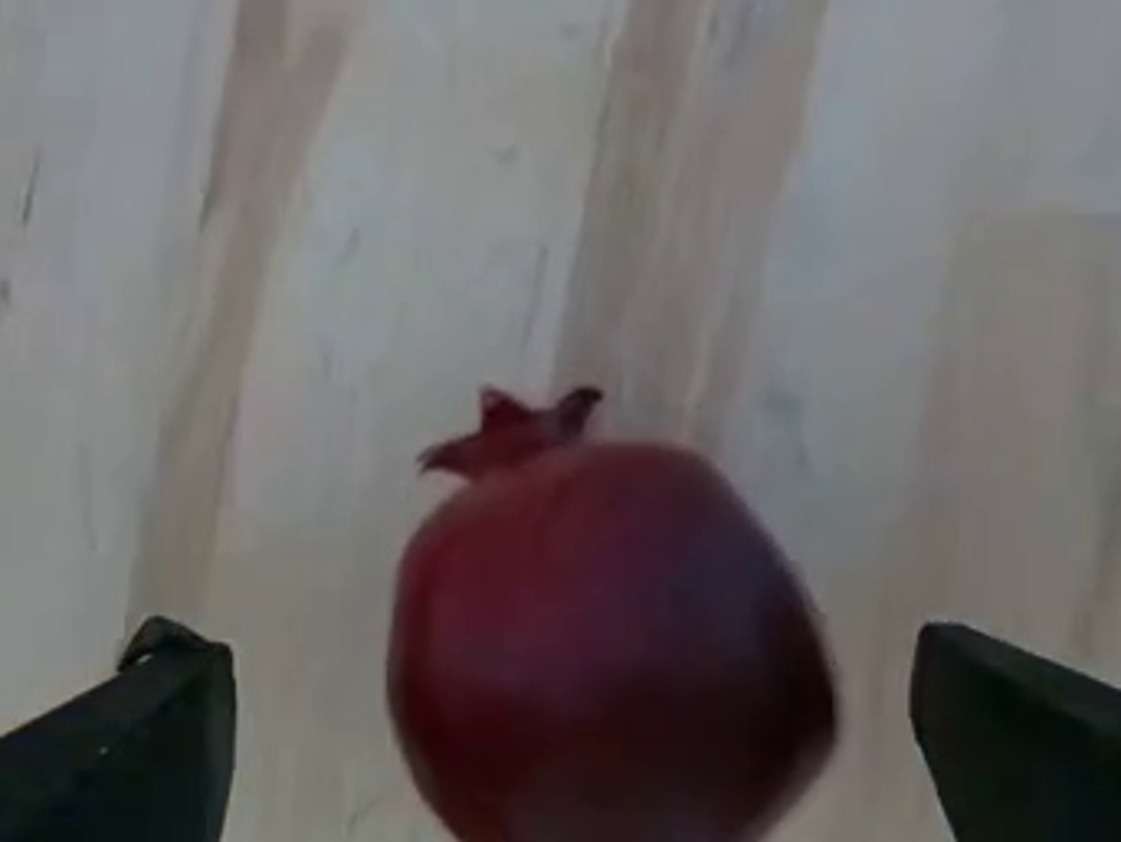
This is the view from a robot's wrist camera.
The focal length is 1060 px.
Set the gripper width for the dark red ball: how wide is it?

Best guess: 0.042 meters.

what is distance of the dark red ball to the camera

Depth: 0.089 meters.

